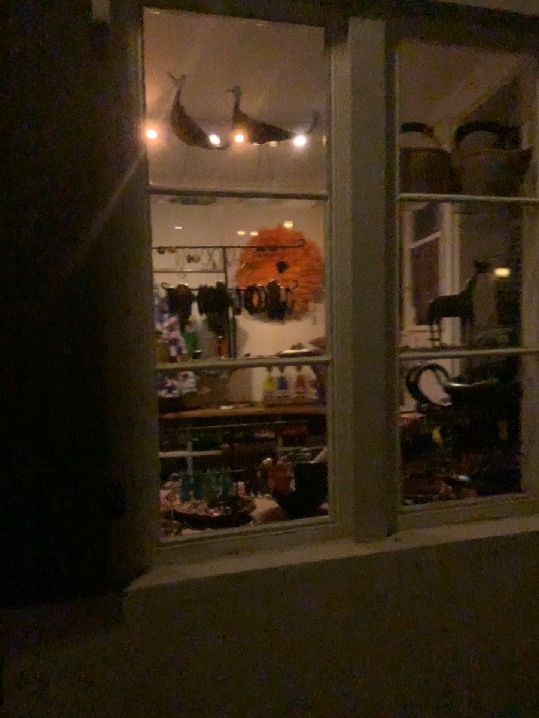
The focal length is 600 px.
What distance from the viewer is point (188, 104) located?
2.99 m

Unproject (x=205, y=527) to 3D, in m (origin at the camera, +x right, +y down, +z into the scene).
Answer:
(-0.18, 0.50, 1.72)

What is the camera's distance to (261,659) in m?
1.62

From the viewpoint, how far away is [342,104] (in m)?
1.71

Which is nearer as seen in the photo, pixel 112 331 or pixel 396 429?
pixel 112 331

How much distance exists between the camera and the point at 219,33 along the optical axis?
2.34 metres

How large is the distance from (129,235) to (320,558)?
100 centimetres

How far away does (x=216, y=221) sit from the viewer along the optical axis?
4637 mm

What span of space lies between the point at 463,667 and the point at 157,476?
1.09 meters

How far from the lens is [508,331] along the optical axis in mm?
2180

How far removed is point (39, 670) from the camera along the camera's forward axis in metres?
1.45

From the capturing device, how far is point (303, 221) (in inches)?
185

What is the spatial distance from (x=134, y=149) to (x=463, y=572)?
4.94ft

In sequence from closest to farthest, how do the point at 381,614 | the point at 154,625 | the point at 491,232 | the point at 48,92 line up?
the point at 48,92 < the point at 154,625 < the point at 381,614 < the point at 491,232

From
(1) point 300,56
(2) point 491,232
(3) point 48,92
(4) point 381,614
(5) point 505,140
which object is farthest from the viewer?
(2) point 491,232

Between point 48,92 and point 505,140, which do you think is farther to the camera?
point 505,140

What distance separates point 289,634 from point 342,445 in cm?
53

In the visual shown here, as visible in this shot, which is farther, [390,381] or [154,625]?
[390,381]

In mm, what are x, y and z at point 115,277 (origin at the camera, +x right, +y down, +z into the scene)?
(-376, -180, 1481)

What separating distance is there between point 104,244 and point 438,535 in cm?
124

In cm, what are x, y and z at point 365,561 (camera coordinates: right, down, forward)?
(27, 59, 169)

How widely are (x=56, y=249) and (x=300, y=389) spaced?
10.9ft

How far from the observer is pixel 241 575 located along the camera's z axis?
5.24 feet
